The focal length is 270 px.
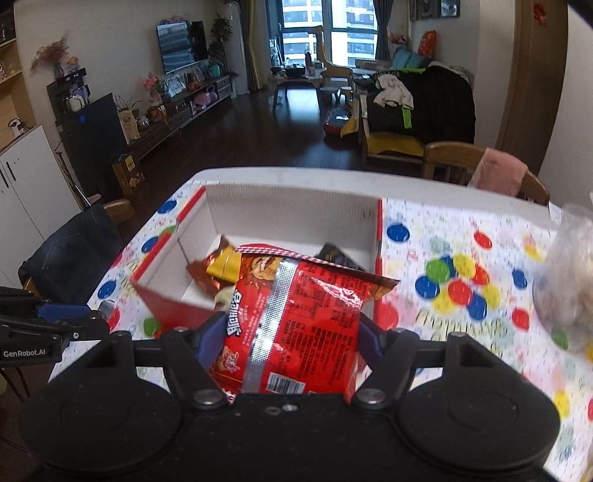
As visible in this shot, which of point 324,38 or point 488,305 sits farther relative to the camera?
point 324,38

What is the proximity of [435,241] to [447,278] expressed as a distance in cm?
8.5

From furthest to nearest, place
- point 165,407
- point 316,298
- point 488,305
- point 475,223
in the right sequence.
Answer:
point 475,223, point 488,305, point 316,298, point 165,407

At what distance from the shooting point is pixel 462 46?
1410mm

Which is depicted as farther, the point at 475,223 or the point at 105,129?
the point at 105,129

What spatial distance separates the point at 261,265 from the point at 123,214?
0.65m

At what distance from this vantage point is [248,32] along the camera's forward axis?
3.51m

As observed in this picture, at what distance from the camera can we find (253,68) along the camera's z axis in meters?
3.98

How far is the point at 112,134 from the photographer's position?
1847mm

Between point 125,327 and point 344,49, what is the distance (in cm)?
507.5

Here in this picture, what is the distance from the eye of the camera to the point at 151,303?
0.31 m

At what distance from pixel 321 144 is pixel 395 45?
110.75 inches

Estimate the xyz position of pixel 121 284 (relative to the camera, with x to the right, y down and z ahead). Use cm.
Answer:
(-30.3, 5.7, 42.7)

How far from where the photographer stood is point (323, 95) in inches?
139.95

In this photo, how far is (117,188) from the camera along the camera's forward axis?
2058 millimetres

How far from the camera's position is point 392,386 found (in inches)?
2.38

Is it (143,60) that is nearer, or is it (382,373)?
(382,373)

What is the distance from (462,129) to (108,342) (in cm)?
211.8

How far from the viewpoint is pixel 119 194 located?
207.7cm

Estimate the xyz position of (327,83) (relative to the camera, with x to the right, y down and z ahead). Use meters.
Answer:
(0.581, -2.655, 3.730)

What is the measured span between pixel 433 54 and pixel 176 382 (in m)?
3.37

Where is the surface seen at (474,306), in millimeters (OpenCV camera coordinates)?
(277, 80, 344)

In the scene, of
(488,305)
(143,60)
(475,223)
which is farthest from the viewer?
(143,60)
